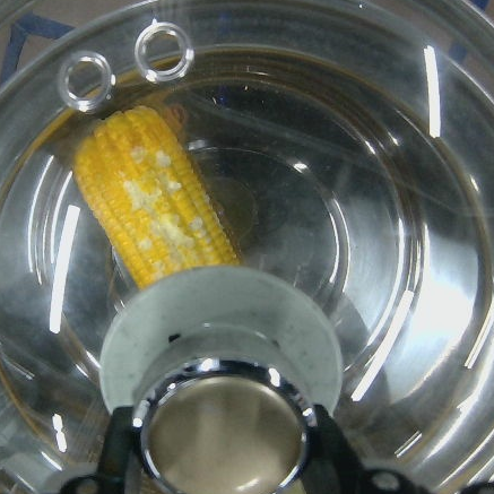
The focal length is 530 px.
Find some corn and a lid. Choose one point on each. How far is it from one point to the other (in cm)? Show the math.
Corn: pixel (144, 191), depth ~ 22.3 cm
Lid: pixel (341, 123), depth ~ 24.1 cm
Gap across the image ~ 9.5 cm
Depth gap = 24.1 - 22.3 = 1.8 cm
Distance = sqrt(gap across the image**2 + depth gap**2) = sqrt(9.5**2 + 1.8**2) = 9.7 cm
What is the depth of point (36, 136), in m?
0.188
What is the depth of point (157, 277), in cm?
23.3
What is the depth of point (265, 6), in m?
0.168
